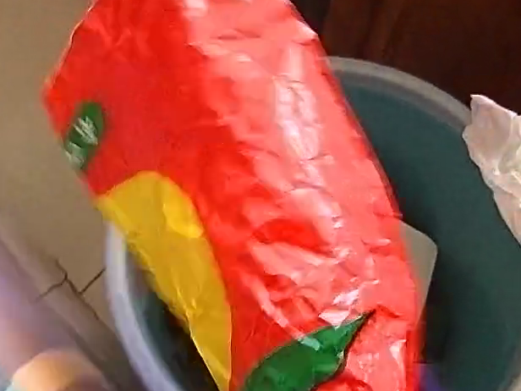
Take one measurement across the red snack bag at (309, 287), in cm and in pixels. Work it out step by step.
Physical size ≈ 4.8 cm
Opposite edges: (195, 344), (401, 242)
Apparent size = √((401 - 195)² + (344 - 242)²) = 230 px
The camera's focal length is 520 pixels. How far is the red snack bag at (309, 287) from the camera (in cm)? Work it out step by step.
Depth = focal length × physical size / apparent size = 520 × 4.8 / 230 = 10.9 cm
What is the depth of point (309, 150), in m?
0.103
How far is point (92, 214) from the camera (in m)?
0.669
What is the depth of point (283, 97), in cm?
10.3
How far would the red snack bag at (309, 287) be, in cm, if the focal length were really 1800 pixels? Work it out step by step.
Depth = focal length × physical size / apparent size = 1800 × 4.8 / 230 = 37.6 cm
